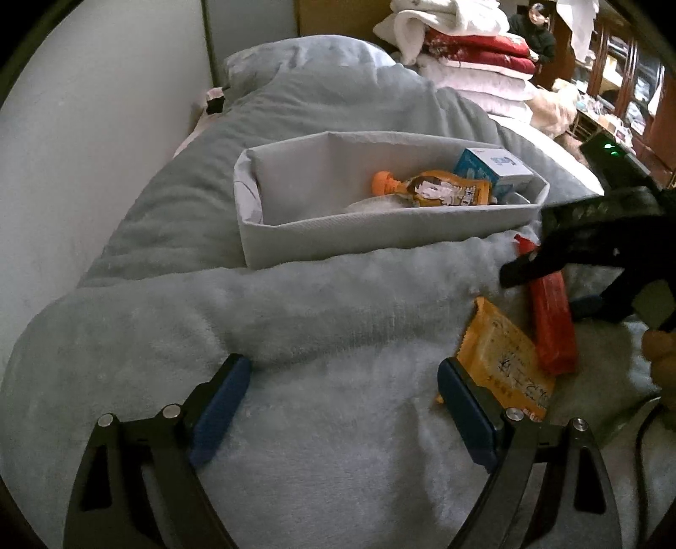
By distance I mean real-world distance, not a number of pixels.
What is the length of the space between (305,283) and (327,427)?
68 millimetres

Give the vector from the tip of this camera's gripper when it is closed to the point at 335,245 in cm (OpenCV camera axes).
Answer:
(-0.3, -6.0, 2.4)

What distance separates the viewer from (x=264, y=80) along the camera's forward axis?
502mm

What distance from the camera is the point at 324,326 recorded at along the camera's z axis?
0.116 metres

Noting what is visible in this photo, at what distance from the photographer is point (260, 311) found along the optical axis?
0.362ft

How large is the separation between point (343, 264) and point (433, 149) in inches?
8.69

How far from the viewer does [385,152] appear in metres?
0.255

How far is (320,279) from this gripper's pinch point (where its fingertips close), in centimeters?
4.0

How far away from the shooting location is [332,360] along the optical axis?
113 mm

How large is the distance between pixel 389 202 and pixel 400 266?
0.437 ft

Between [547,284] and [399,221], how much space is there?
109 millimetres

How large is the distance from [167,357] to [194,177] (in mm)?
252

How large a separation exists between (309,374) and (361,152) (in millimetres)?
233

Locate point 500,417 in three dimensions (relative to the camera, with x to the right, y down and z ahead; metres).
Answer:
(0.052, 0.042, 0.065)

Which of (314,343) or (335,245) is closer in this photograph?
(314,343)

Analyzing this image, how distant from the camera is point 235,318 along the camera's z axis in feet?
0.349

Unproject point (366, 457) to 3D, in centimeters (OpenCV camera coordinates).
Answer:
(1.1, 7.0, 9.1)

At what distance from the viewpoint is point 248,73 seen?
0.517 metres

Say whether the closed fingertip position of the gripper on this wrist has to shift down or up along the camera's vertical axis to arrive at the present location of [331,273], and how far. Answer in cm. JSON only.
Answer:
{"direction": "up", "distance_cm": 4.3}

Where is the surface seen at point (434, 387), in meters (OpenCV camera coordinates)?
(0.045, 0.049, 0.115)

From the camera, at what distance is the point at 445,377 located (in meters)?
0.097

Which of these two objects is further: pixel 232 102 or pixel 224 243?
pixel 232 102

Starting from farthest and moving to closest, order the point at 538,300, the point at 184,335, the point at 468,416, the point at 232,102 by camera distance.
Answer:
1. the point at 232,102
2. the point at 538,300
3. the point at 184,335
4. the point at 468,416

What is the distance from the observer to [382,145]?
0.250 metres

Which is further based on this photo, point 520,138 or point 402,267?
point 520,138

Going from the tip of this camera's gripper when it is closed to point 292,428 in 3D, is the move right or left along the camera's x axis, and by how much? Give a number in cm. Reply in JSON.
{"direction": "left", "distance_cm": 1.9}

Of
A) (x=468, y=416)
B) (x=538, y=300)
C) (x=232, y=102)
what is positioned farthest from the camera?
(x=232, y=102)
